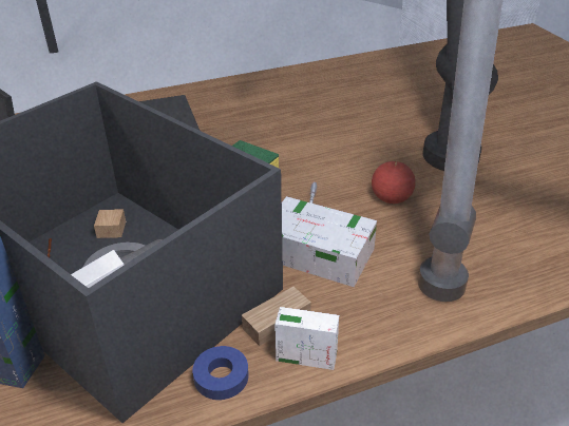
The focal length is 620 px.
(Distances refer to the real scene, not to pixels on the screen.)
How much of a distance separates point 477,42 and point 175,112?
666 mm

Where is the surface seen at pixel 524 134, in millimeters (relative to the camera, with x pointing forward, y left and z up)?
(1299, -504, 165)

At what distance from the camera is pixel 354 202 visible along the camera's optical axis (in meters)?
1.118

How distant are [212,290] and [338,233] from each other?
242mm

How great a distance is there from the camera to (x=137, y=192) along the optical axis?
1.095m

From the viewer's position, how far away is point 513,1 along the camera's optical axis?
2.141m

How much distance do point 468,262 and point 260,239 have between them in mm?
360

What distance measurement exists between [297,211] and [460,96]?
0.352 m

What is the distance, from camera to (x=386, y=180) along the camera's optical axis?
1071 millimetres

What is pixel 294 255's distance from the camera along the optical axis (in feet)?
3.172

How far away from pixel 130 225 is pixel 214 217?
37.1 cm

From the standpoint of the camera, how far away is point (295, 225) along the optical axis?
3.201ft

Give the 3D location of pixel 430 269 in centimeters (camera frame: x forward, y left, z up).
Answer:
(92.9, -21.7, -8.4)

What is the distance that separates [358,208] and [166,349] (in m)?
0.464

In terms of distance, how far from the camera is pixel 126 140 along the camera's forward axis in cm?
103.4

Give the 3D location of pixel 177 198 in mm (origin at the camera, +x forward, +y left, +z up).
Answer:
(1012, 172, 23)

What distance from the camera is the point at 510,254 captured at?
39.55 inches

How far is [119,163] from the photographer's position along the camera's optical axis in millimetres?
1088
